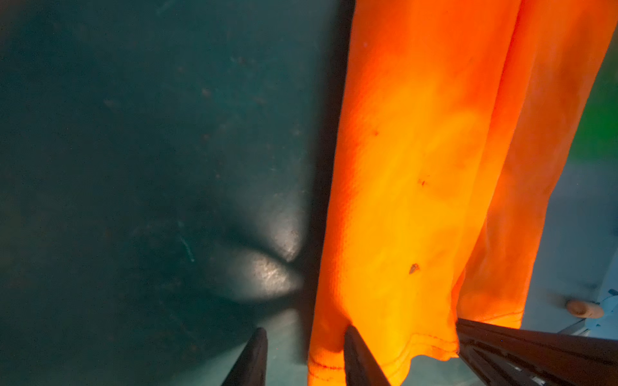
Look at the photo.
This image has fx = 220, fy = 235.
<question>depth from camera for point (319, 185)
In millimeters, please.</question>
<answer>Around 96 millimeters.</answer>
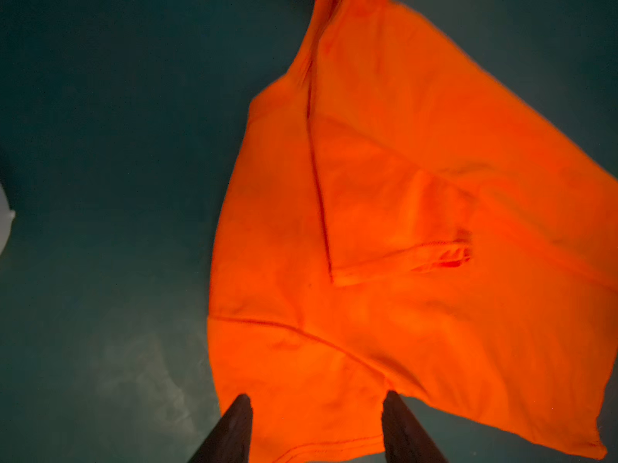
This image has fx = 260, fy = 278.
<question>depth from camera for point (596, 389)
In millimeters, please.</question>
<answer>Around 336 millimeters.</answer>
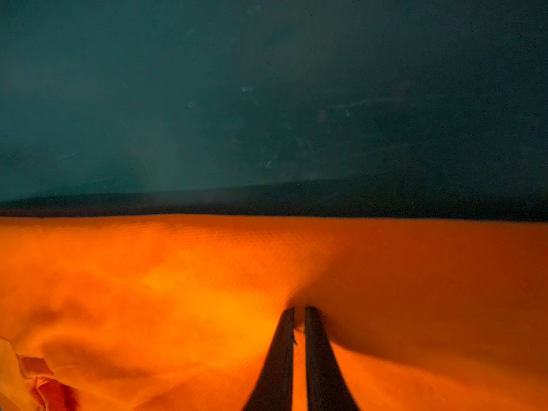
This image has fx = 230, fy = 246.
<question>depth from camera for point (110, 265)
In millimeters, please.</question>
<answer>Around 132 millimeters.</answer>
